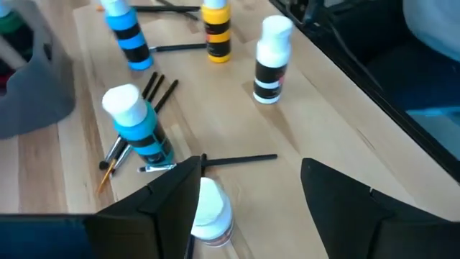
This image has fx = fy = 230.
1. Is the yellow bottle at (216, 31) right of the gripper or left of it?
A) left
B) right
A)
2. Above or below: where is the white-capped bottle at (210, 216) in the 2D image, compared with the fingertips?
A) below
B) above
A)
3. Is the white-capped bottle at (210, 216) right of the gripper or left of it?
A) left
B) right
A)
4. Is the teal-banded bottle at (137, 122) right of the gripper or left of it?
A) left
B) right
A)
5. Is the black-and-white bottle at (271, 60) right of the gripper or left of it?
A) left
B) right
B)
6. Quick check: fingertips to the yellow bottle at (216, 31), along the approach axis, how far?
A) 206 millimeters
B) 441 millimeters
A)
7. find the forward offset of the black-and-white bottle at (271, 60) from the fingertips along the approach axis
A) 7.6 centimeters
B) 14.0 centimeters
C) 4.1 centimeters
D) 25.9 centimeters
B)
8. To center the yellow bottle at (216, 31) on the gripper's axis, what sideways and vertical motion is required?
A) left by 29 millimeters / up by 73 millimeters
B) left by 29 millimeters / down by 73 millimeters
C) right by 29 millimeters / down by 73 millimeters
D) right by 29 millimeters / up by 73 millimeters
A)
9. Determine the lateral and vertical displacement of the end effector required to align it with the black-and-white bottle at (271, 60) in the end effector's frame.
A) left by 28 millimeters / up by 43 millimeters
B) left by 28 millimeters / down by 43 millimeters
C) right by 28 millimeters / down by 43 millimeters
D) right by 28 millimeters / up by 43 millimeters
D)
